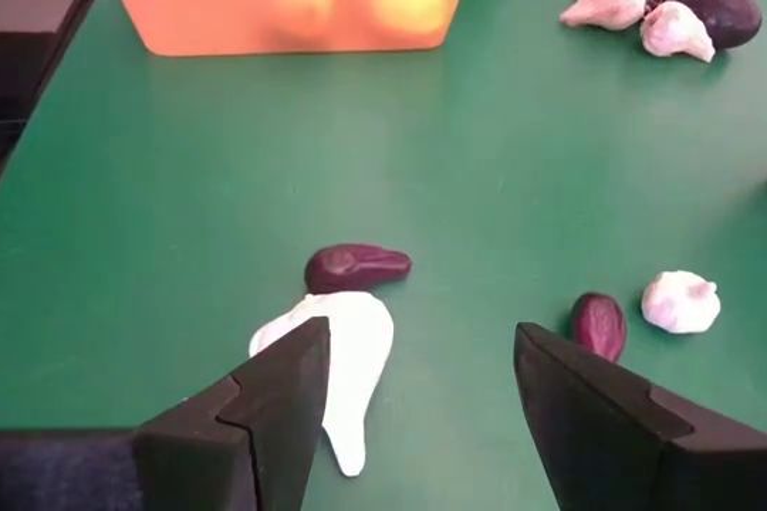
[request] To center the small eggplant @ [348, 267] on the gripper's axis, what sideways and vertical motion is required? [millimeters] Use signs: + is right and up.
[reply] (-28, -31)
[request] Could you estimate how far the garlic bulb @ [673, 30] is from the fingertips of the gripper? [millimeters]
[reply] 412
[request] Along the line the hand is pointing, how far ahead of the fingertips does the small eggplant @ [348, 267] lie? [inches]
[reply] 4.8
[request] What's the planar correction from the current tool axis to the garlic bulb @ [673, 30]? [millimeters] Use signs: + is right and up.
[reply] (231, 100)
